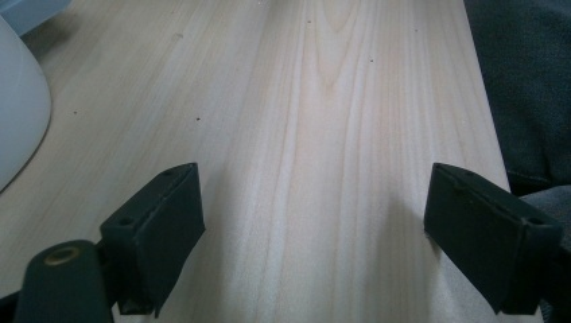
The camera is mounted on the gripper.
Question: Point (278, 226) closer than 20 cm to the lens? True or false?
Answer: True

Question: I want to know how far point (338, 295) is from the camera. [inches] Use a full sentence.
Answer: The camera is separated from point (338, 295) by 3.6 in.

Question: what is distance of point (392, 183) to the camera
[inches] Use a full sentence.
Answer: Point (392, 183) is at a depth of 4.4 in.

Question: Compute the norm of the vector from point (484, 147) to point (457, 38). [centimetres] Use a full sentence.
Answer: Point (457, 38) lies at a distance from point (484, 147) of about 6.7 cm.

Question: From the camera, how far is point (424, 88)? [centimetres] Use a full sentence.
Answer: The camera sees point (424, 88) at a depth of 13.5 cm.

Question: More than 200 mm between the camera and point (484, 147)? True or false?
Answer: False

